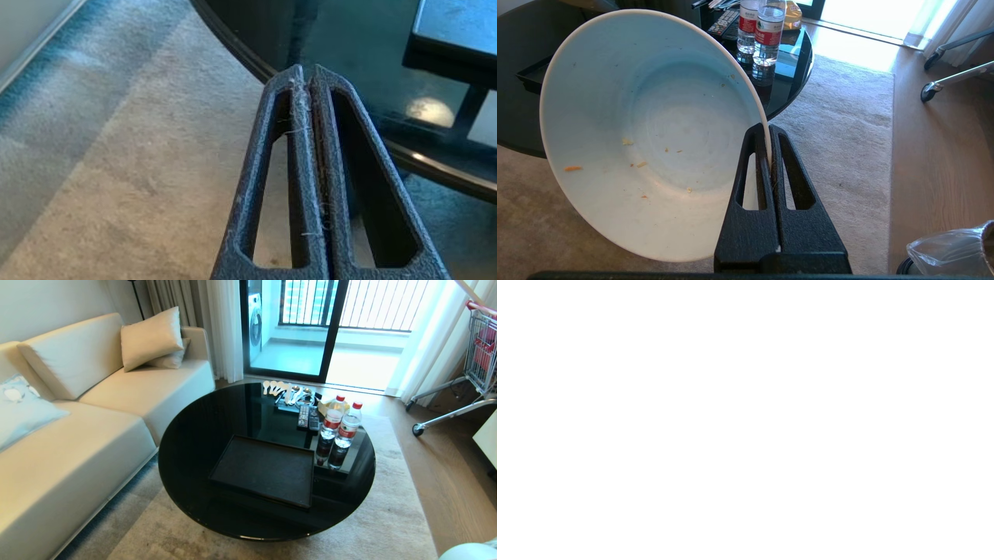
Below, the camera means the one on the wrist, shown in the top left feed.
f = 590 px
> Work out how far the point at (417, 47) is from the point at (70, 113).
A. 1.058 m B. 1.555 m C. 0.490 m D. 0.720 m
D. 0.720 m
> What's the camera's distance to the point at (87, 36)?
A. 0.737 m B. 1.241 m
B. 1.241 m
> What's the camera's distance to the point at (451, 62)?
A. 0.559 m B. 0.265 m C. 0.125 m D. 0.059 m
A. 0.559 m
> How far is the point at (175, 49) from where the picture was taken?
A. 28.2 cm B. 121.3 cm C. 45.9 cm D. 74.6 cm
B. 121.3 cm
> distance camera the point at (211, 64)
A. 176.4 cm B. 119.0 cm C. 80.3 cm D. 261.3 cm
B. 119.0 cm
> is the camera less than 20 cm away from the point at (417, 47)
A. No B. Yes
A. No
